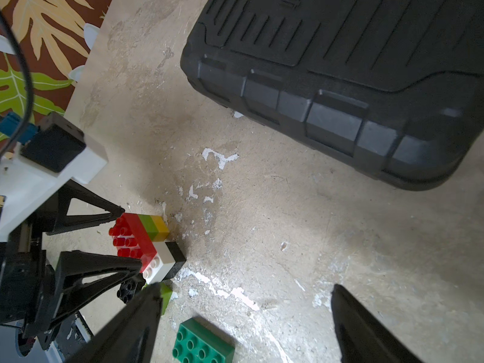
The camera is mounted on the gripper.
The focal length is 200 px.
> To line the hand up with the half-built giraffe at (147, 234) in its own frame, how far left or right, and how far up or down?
It's 4.7 inches left and 3.2 inches down.
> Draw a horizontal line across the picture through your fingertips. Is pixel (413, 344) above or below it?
Pixel (413, 344) appears below the fingertips in the picture.
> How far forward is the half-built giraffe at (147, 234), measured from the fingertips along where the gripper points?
Estimated 5.4 inches.
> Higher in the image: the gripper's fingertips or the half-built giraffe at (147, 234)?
In the image, the half-built giraffe at (147, 234) appears higher than the gripper's fingertips.
